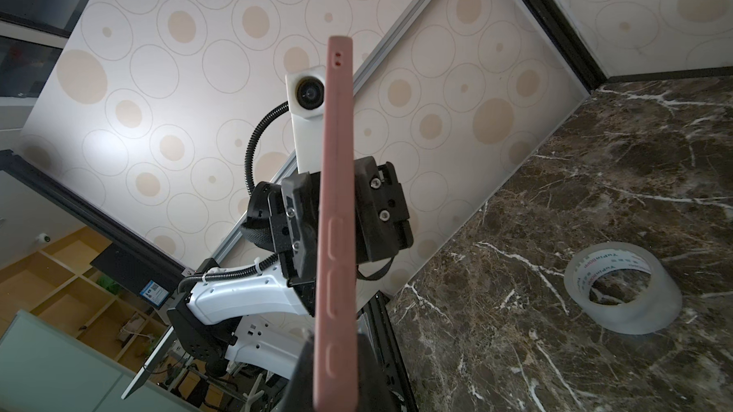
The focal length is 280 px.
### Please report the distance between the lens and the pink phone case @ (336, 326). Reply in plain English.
I'd say 3 inches.

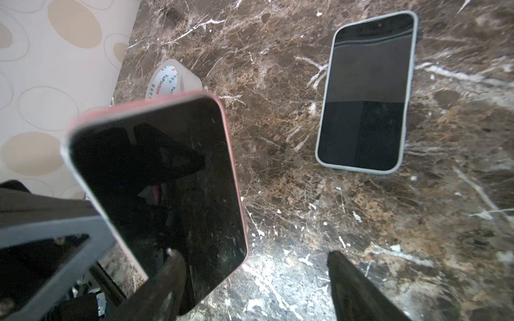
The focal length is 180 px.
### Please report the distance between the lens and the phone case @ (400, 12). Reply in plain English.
I'd say 7 inches.

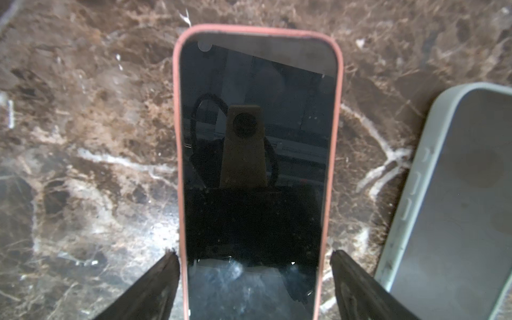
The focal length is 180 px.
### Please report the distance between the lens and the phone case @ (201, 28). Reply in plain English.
I'd say 3 inches.

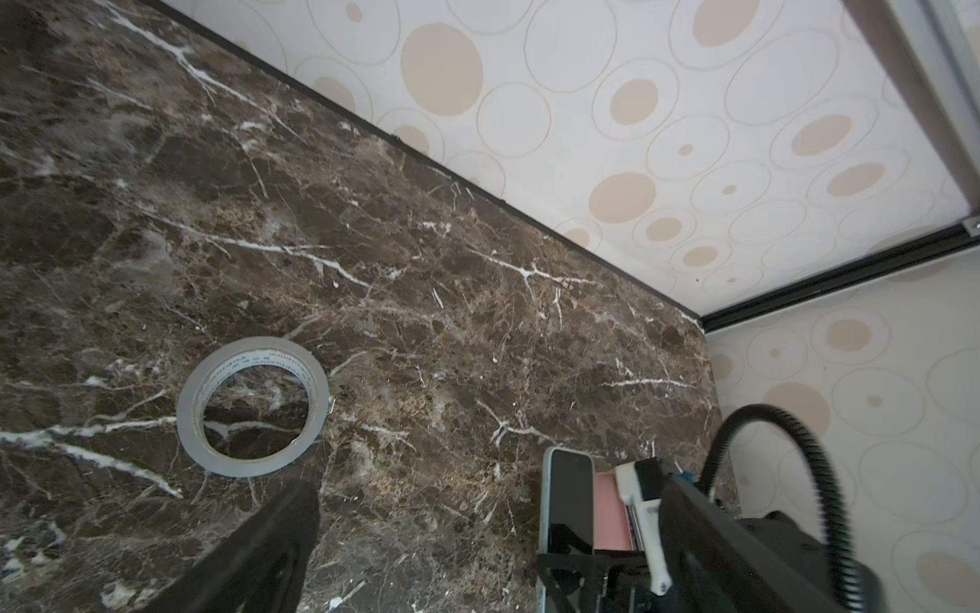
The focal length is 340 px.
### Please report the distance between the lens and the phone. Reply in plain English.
I'd say 14 inches.

